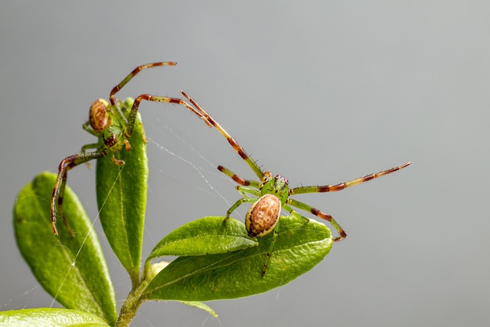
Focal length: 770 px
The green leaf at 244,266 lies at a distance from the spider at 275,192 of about 11 mm.
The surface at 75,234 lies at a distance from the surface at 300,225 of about 16 mm.
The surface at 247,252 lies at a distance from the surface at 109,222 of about 9 mm.
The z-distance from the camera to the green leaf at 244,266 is 39 mm.
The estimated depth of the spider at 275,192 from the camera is 49 mm.
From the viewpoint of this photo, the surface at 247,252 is 40 mm away.
